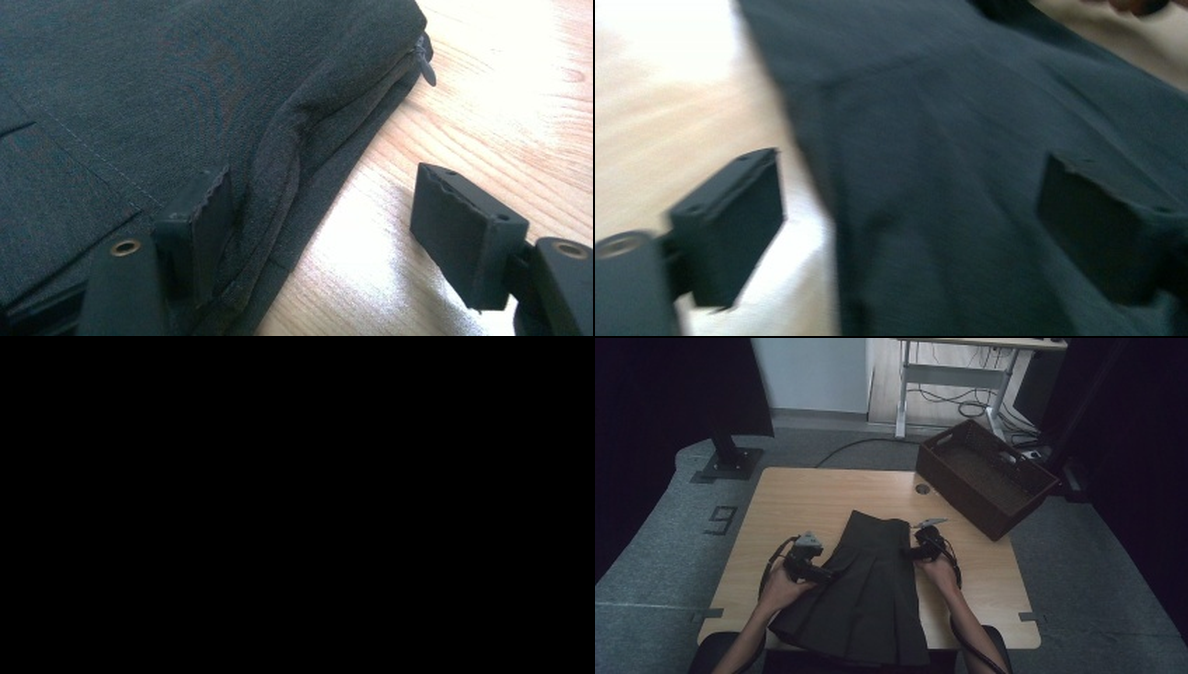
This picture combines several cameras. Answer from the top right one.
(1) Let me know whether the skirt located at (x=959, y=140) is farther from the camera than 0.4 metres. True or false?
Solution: False
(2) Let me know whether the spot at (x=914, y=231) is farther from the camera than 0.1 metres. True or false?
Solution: True
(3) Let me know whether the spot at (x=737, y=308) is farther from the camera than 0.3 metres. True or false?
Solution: False
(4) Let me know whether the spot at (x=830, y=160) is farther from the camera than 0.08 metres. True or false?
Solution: True
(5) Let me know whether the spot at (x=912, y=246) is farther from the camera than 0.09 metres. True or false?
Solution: True
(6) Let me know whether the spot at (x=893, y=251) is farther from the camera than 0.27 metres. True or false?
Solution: False
